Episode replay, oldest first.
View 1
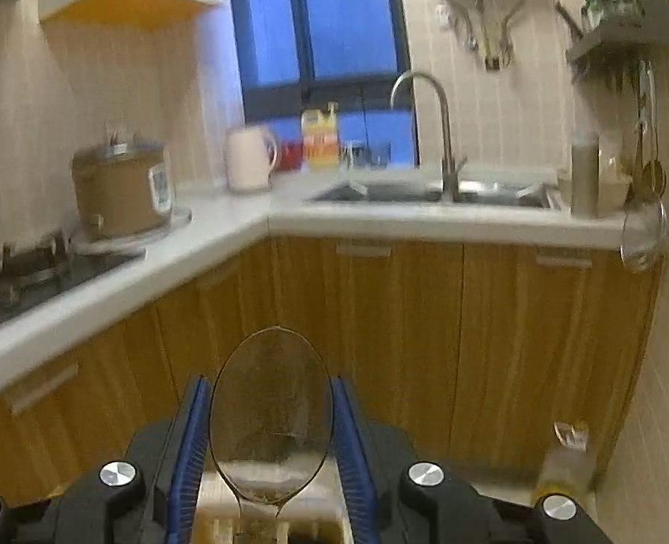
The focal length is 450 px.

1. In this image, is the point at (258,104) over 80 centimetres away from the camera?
yes
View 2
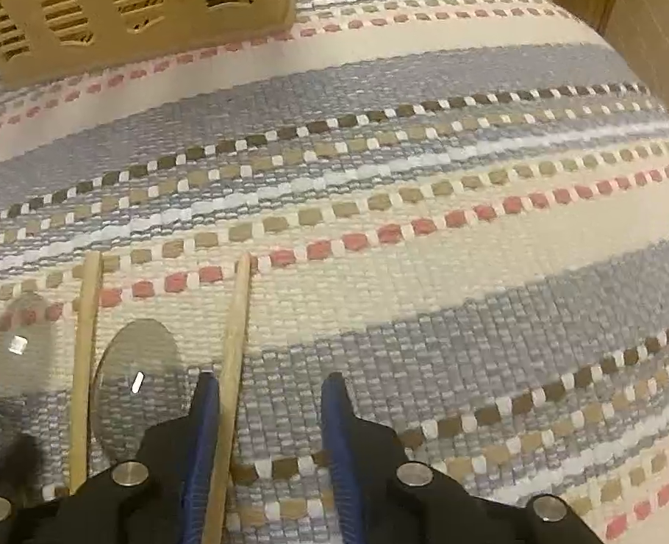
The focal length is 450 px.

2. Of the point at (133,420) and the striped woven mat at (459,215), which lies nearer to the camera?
the point at (133,420)
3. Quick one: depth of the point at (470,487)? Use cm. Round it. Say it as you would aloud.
thirteen centimetres
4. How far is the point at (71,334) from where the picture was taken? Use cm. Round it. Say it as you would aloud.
fifteen centimetres
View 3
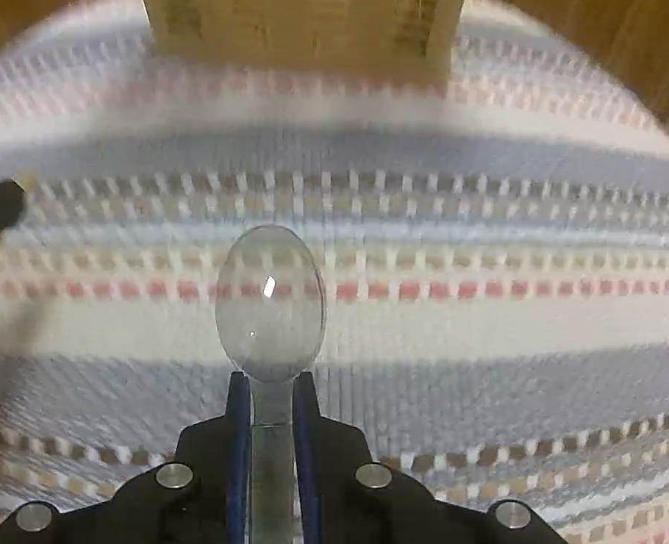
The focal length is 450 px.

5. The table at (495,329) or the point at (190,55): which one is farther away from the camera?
the point at (190,55)
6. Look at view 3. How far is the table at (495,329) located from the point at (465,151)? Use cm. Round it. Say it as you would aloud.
ten centimetres
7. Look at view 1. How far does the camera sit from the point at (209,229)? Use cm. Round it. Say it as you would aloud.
one hundred nine centimetres
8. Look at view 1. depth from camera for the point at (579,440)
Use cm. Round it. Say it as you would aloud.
one hundred centimetres
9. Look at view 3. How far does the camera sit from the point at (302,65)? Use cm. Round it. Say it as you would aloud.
twenty-four centimetres
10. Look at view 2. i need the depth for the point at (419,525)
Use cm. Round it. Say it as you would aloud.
seven centimetres
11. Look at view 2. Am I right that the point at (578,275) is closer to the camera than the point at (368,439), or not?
no
